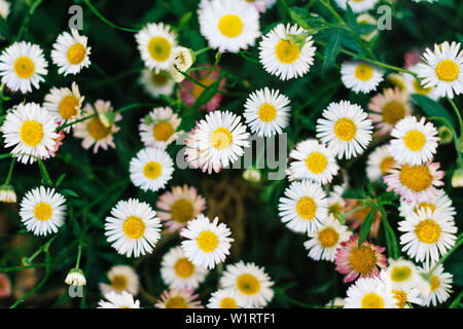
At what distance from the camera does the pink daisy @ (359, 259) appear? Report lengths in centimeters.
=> 22.3cm
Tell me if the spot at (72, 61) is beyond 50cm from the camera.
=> no
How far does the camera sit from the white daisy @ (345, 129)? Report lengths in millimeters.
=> 220mm
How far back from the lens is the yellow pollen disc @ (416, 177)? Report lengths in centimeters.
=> 21.7cm
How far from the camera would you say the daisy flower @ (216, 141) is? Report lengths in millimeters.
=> 216mm
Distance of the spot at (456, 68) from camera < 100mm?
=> no
